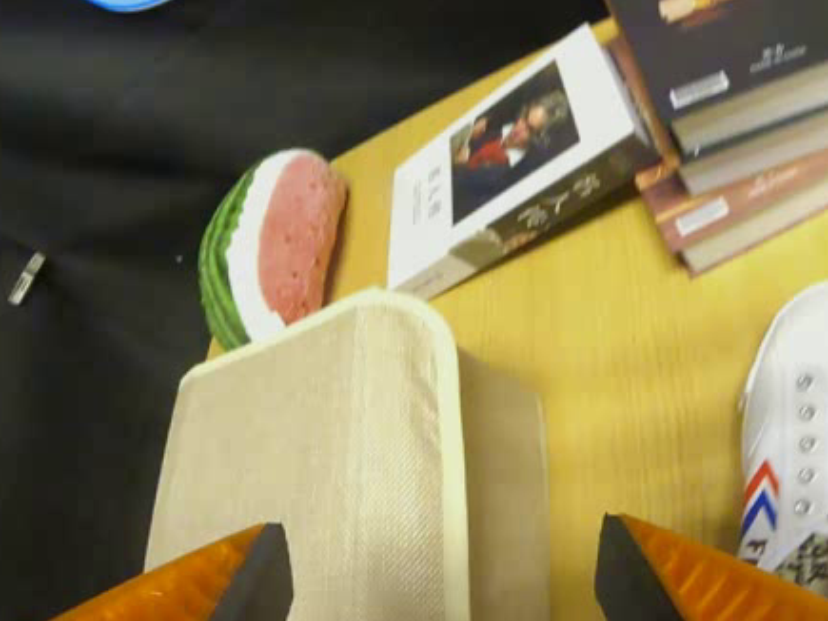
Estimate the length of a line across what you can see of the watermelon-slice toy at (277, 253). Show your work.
Real span ≈ 14.7 cm
Opposite edges: (202, 241), (333, 262)
Apparent span = √((333 - 202)² + (262 - 241)²) = 133 px
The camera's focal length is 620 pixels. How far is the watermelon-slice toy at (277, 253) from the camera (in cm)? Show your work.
Distance from the camera = focal length · real span / apparent span = 620 · 14.7 / 133 = 68.5 cm
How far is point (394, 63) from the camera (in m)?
0.812
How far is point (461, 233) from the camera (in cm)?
52.2
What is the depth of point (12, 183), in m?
0.924
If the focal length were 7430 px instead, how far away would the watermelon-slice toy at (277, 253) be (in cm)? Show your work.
Distance from the camera = focal length · real span / apparent span = 7430 · 14.7 / 133 = 821.2 cm
